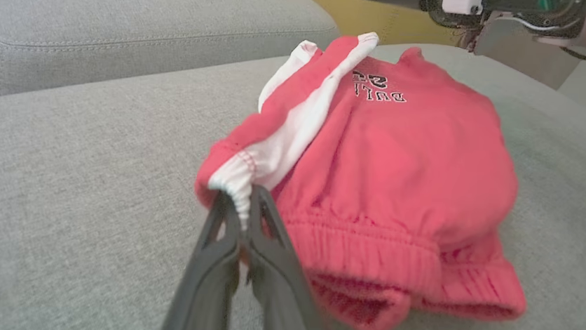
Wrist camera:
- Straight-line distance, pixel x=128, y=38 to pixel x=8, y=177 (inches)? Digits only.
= 11.0
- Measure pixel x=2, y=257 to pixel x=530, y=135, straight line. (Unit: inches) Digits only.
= 15.4
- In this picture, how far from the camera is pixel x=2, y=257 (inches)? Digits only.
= 4.5
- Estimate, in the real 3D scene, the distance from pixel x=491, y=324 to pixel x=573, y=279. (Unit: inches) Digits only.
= 3.0
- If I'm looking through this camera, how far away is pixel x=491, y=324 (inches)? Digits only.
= 6.4
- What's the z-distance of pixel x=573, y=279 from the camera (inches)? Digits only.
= 7.9
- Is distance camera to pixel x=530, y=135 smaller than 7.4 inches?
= no
